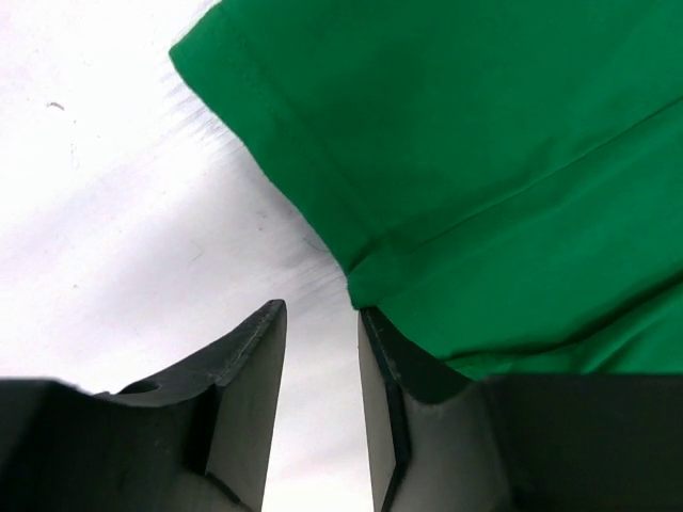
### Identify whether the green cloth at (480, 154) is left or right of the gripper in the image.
Right

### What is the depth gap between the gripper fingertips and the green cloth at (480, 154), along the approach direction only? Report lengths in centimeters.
3.4 cm

